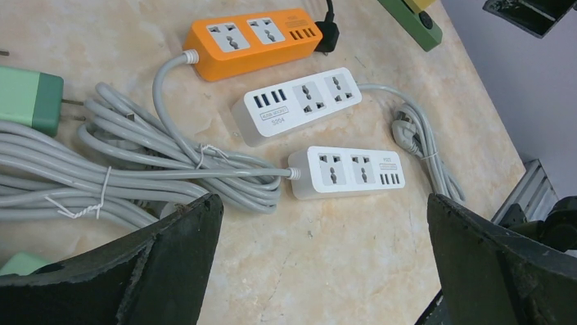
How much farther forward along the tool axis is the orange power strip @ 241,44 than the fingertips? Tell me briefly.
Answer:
Roughly 0.226 m ahead of the tips.
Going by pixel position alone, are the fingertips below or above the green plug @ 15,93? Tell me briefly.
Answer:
The fingertips appear below the green plug @ 15,93 in the image.
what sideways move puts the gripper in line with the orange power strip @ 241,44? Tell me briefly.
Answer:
Close to 0.080 m to the left.
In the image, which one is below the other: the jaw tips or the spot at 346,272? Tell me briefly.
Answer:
The spot at 346,272 appears below the jaw tips in the image.
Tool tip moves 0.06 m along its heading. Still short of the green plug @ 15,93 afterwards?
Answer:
Yes.
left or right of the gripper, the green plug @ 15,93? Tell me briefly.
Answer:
Should be left.
